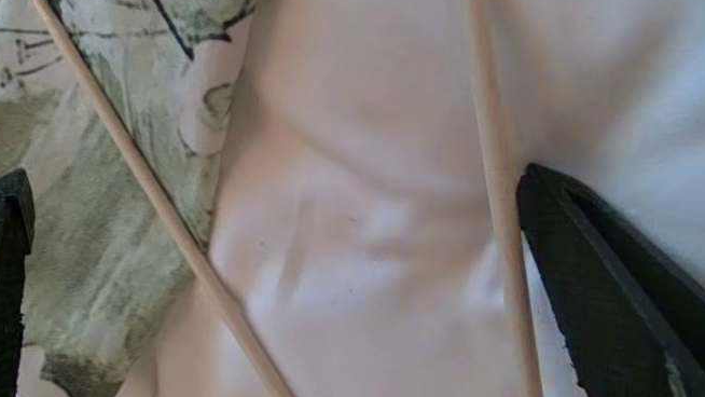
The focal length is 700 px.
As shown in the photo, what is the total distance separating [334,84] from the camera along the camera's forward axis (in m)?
0.135

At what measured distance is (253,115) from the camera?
0.148 metres

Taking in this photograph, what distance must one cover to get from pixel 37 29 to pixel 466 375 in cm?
13.3

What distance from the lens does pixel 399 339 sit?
0.145 metres

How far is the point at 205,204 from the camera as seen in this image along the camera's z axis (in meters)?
0.159

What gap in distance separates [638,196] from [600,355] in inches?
0.99

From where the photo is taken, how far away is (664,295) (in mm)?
95

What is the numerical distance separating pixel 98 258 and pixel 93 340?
0.023m

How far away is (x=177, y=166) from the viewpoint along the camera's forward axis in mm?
157

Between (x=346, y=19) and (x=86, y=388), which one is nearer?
(x=346, y=19)

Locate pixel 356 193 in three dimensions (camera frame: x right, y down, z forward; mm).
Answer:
(0, -1, 140)

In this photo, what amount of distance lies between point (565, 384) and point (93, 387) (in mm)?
119

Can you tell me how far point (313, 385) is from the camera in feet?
0.529

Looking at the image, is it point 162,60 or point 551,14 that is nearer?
point 551,14

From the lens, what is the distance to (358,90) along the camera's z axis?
0.435ft

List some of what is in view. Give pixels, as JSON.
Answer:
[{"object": "hanger", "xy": [141, 175]}]

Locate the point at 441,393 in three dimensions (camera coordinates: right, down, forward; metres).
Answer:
(0.017, 0.039, 0.143)

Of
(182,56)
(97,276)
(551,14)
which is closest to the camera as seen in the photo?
(551,14)
